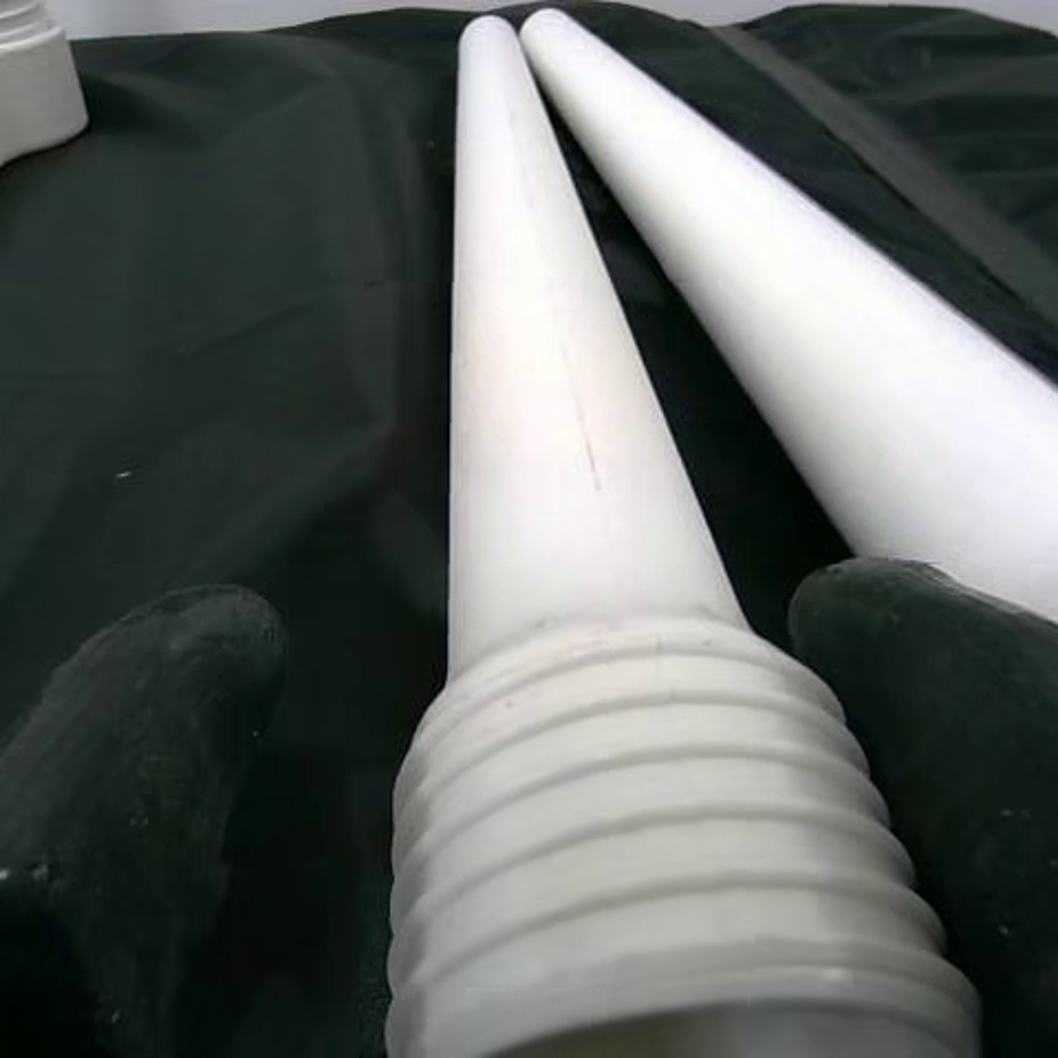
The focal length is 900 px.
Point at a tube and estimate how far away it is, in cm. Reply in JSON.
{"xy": [942, 452], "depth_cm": 13.1}
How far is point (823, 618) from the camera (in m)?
0.091
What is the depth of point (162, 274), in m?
0.265
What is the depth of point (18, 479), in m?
0.190
